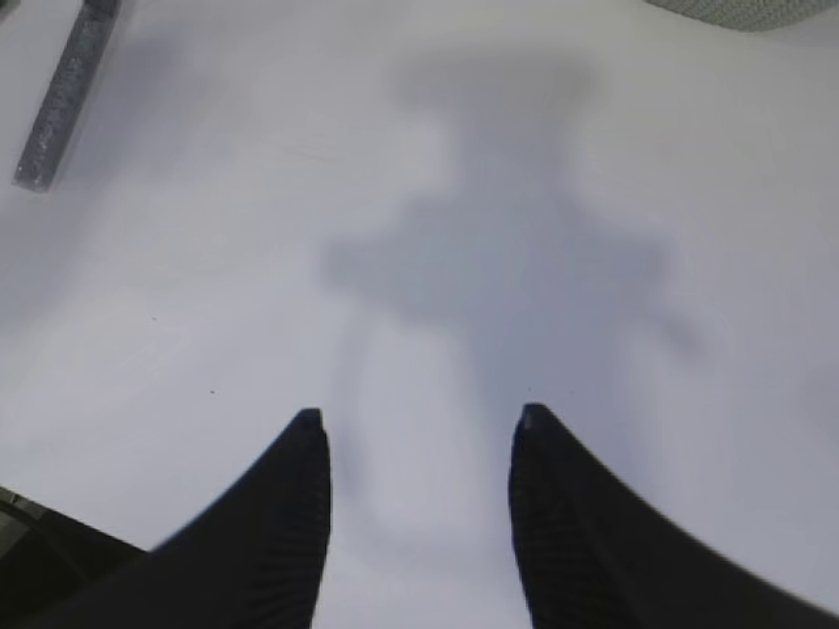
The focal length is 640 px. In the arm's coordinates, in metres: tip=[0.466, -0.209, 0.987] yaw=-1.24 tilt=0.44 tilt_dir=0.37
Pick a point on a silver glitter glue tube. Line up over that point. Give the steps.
Silver glitter glue tube: at (83, 53)
Spot straight below the gripper: (415, 344)
Offset right in the image ~ -0.171 m
Offset up in the image ~ 0.152 m
Image right, in the arm's axes = (cos(yaw), sin(yaw)) = (cos(-1.24), sin(-1.24)) = (0.325, -0.946)
Image up, in the arm's axes = (-sin(yaw), cos(yaw)) = (0.946, 0.325)
Move = offset right * image right + offset up * image up = -0.171 * (0.325, -0.946) + 0.152 * (0.946, 0.325) = (0.088, 0.211) m
Target = tip + move = (0.466, -0.209) + (0.088, 0.211) = (0.554, 0.002) m
Distance to move = sqrt(0.088**2 + 0.211**2) = 0.229 m
Lined up already (within 0.02 m)? 0.229 >= 0.02, so no
